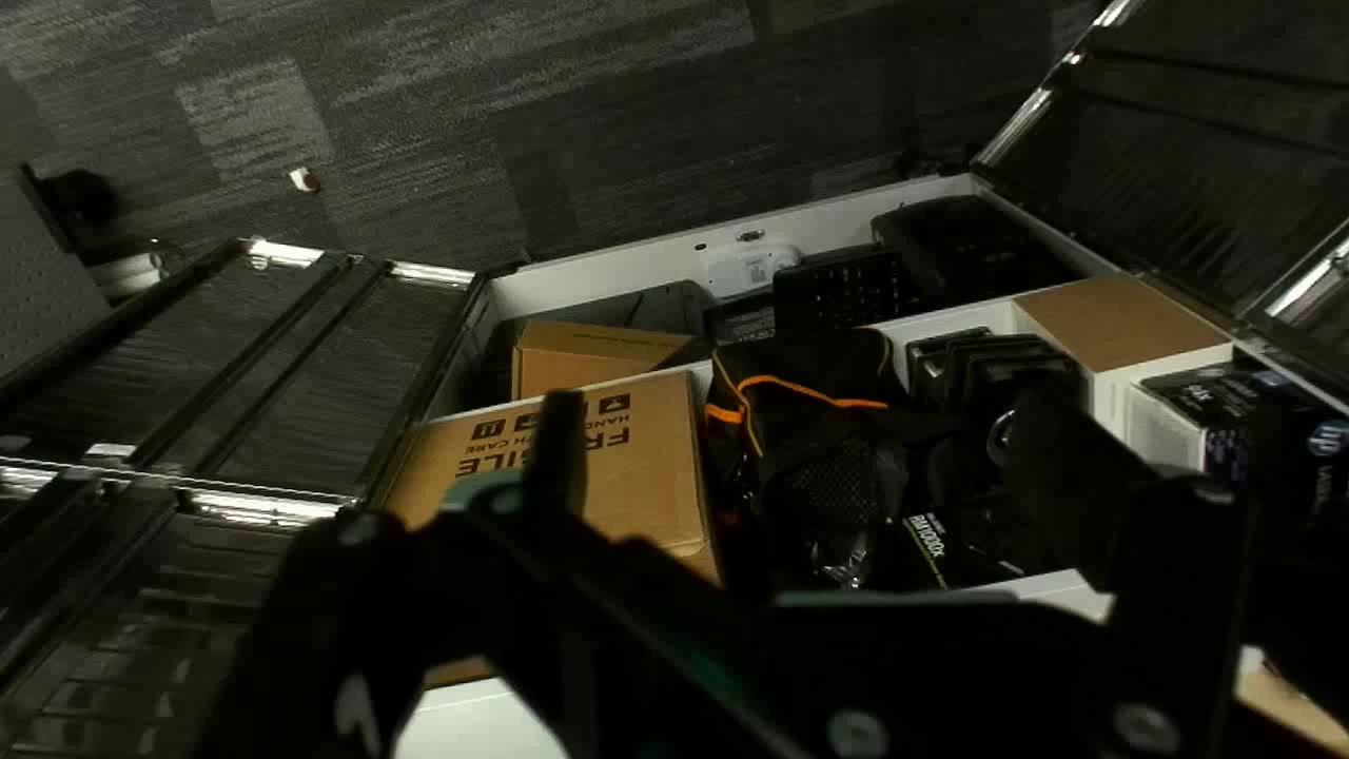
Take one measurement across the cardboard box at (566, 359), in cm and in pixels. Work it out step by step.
Actual span ~ 18.9 cm
Opposite edges: (512, 359), (664, 359)
Span in pixels = 664 - 512 = 152 px
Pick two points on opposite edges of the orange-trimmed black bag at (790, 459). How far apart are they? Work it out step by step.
Actual span ~ 19.5 cm
Opposite edges: (710, 460), (918, 458)
Span in pixels = sqrt((918 - 710)**2 + (460 - 458)**2) = 208 px
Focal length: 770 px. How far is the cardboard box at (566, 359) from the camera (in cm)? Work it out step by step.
Depth = focal length * actual span / span in pixels = 770 * 18.9 / 152 = 95.7 cm
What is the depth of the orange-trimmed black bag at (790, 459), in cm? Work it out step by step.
Depth = focal length * actual span / span in pixels = 770 * 19.5 / 208 = 72.2 cm
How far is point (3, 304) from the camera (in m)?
1.132
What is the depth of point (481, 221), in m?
1.335
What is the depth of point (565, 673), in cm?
10.0
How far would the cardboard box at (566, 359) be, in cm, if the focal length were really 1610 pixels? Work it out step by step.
Depth = focal length * actual span / span in pixels = 1610 * 18.9 / 152 = 200.2 cm
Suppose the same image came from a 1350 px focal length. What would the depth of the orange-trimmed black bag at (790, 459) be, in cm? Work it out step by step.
Depth = focal length * actual span / span in pixels = 1350 * 19.5 / 208 = 126.6 cm
